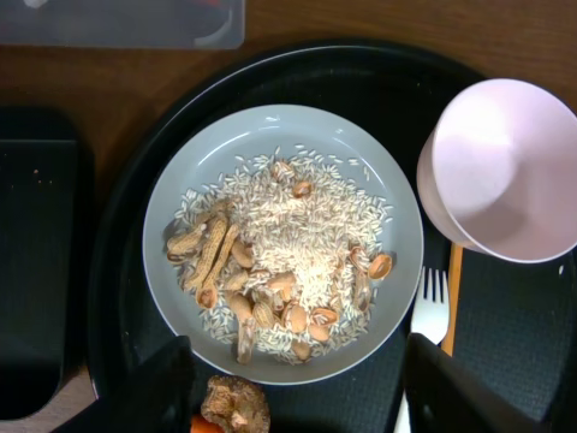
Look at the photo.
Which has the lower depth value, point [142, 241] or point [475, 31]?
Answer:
Point [142, 241]
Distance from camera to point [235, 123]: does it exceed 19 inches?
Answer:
No
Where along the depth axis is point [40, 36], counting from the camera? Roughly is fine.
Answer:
About 12 inches
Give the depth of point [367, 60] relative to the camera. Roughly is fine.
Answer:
About 12 inches
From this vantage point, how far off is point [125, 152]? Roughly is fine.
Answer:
About 11 inches
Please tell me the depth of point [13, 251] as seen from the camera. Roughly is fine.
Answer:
About 11 inches
